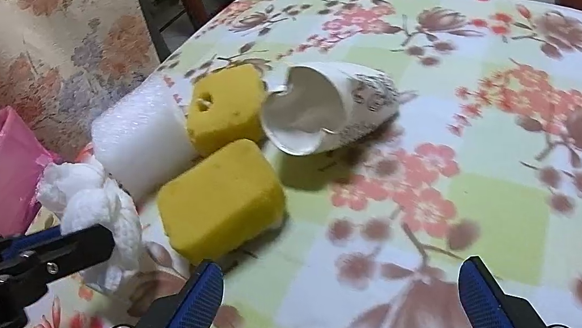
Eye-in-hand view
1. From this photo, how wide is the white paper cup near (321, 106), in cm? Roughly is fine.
5 cm
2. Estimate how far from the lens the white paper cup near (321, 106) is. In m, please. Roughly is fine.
0.18 m
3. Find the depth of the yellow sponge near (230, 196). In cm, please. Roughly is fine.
17 cm
